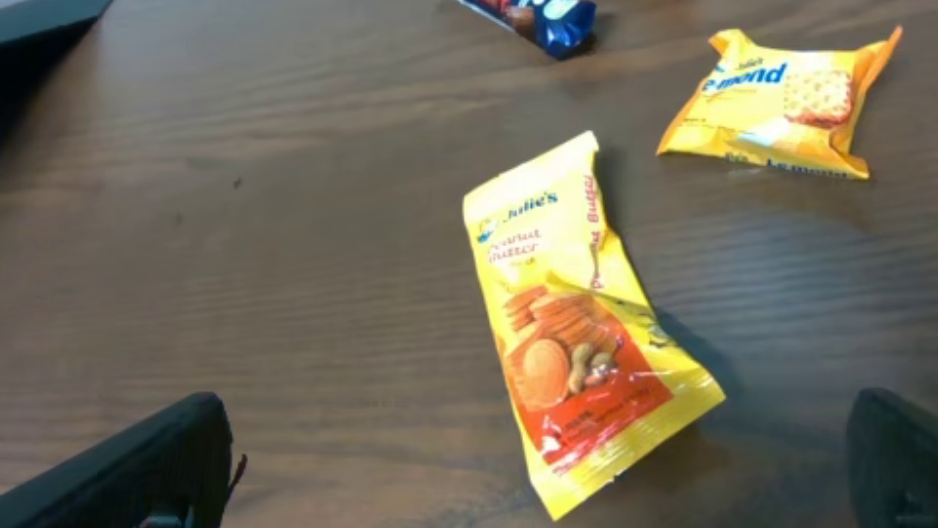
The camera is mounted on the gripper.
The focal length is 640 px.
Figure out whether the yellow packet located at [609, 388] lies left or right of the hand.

Right

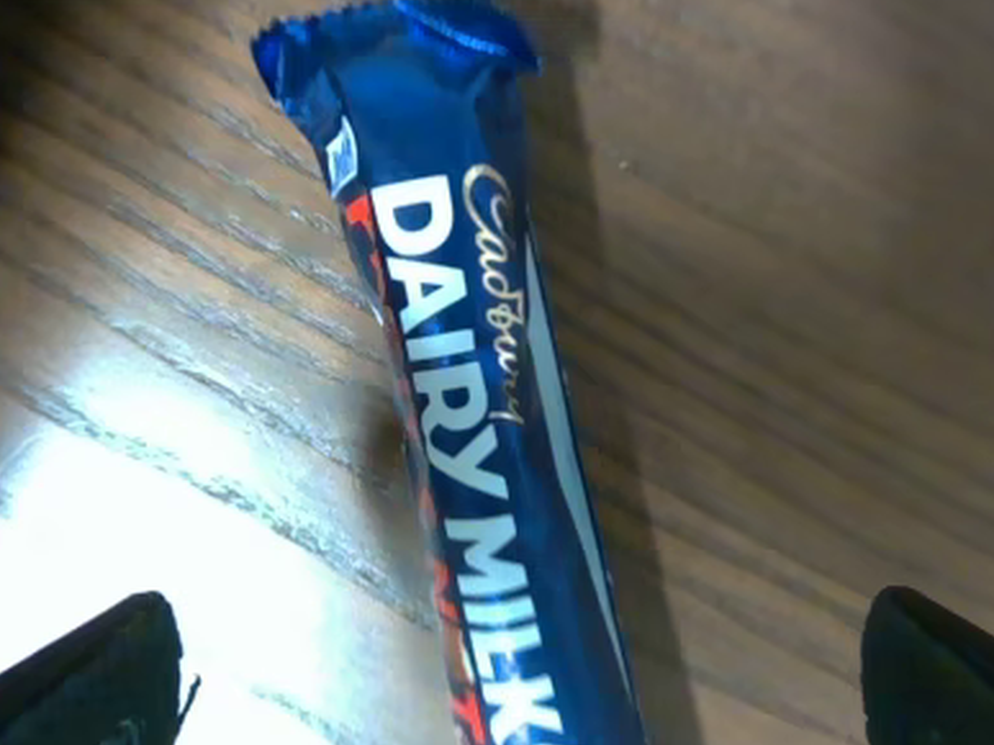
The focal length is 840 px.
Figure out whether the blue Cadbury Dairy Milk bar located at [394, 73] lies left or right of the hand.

Left

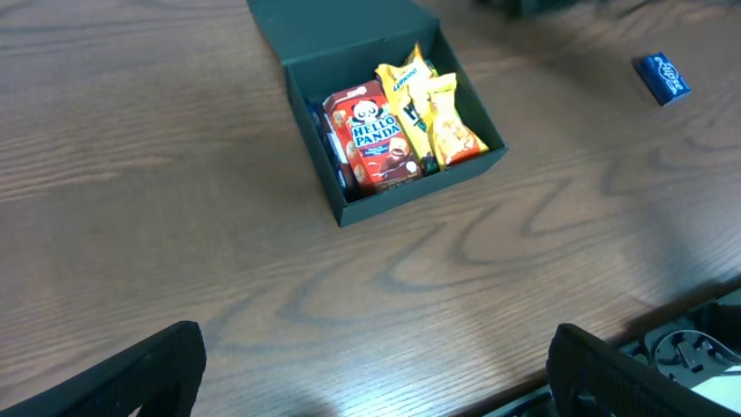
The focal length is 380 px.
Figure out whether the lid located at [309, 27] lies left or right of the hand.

Left

